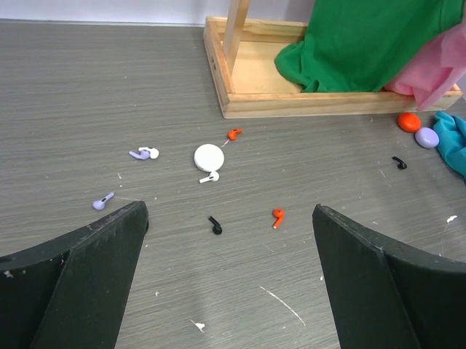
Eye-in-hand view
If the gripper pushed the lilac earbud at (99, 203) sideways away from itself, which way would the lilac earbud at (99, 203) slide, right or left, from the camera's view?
left

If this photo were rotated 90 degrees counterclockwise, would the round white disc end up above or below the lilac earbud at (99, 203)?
above

